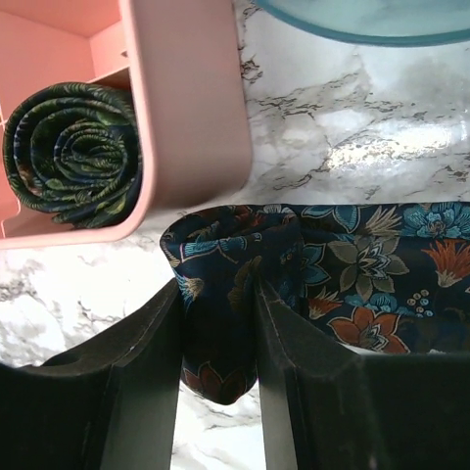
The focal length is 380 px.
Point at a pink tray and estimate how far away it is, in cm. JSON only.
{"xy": [167, 49], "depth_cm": 13.5}
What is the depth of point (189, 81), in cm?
14.7
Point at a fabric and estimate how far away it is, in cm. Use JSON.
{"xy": [71, 151], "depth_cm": 19.5}
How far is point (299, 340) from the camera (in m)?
0.086
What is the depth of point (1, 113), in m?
0.196
